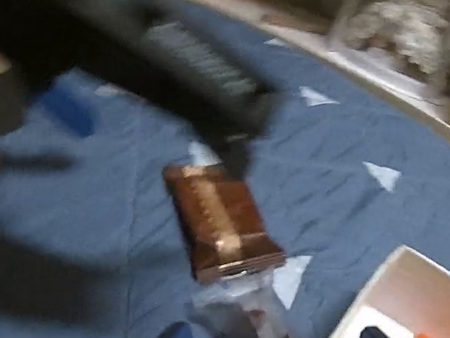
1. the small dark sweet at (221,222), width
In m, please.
About 0.049 m
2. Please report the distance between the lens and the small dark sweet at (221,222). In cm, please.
About 27.0 cm
